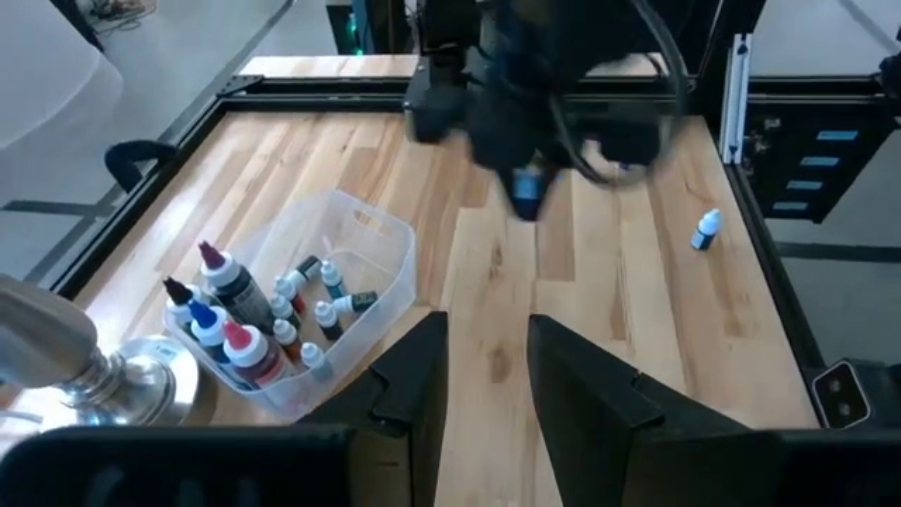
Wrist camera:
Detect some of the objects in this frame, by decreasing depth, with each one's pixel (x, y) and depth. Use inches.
clear plastic bin: [372, 248]; 20.6 in
dark paint bottle: [309, 269]; 19.4 in
blue paint bottle: [332, 279]; 18.3 in
dark paint bottle: [358, 303]; 17.9 in
dark paint bottle: [280, 307]; 16.8 in
dark paint bottle: [325, 314]; 16.7 in
dark paint bottle: [232, 285]; 15.0 in
white bottle pink cap: [245, 347]; 12.9 in

